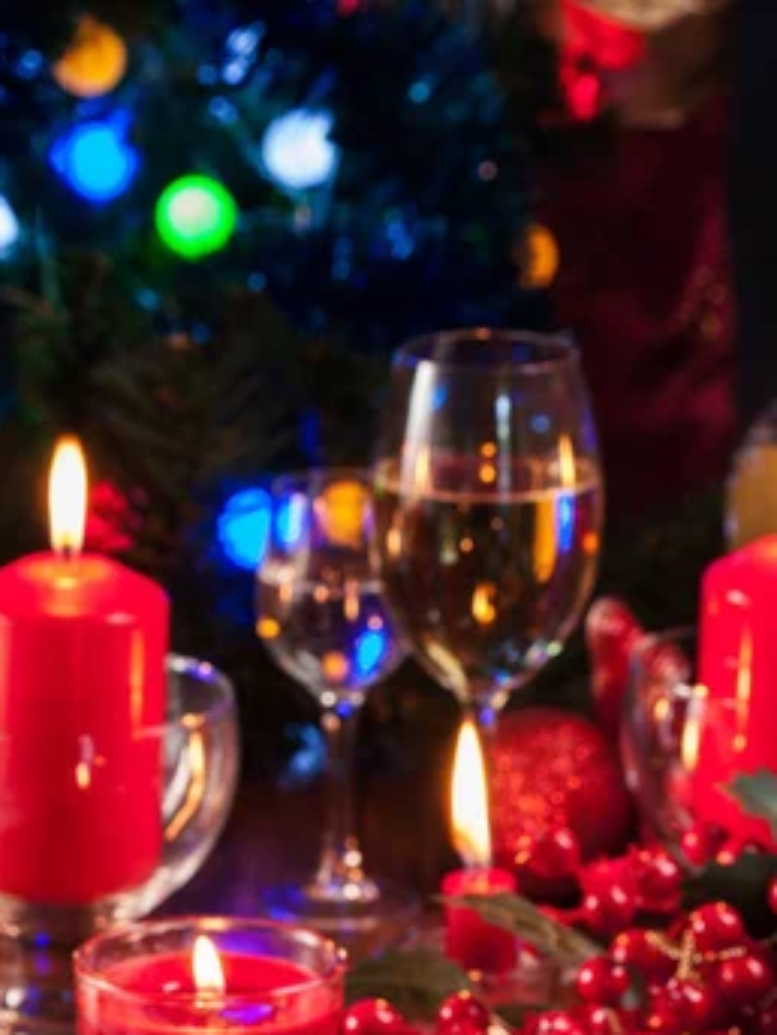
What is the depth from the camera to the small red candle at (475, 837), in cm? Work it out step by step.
Edges: (465, 716), (493, 976)
True size across the view ≈ 8.7 cm
Apparent size = √((493 - 465)² + (976 - 716)²) = 262 px
Focal length ≈ 4090 px
Depth = focal length · true size / apparent size = 4090 · 8.7 / 262 = 135.8 cm
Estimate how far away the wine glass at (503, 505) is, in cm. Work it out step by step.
Edges: (486, 330), (486, 730)
True size across the view ≈ 13.8 cm
Apparent size = 730 - 330 = 400 px
Depth = focal length · true size / apparent size = 4090 · 13.8 / 400 = 141.1 cm
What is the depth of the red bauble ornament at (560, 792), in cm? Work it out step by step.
Edges: (583, 715), (583, 859)
True size across the view ≈ 5.5 cm
Apparent size = 859 - 715 = 144 px
Depth = focal length · true size / apparent size = 4090 · 5.5 / 144 = 156.2 cm
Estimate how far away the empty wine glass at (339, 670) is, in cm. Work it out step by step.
Edges: (315, 471), (342, 923)
True size across the view ≈ 16.8 cm
Apparent size = √((342 - 315)² + (923 - 471)²) = 453 px
Depth = focal length · true size / apparent size = 4090 · 16.8 / 453 = 151.7 cm
